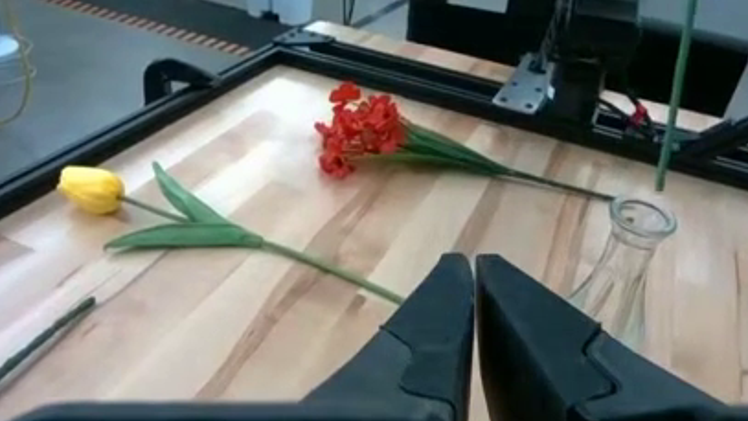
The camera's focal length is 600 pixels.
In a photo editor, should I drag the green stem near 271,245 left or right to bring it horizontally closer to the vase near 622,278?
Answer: right
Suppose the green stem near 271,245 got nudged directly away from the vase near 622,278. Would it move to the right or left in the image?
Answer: left
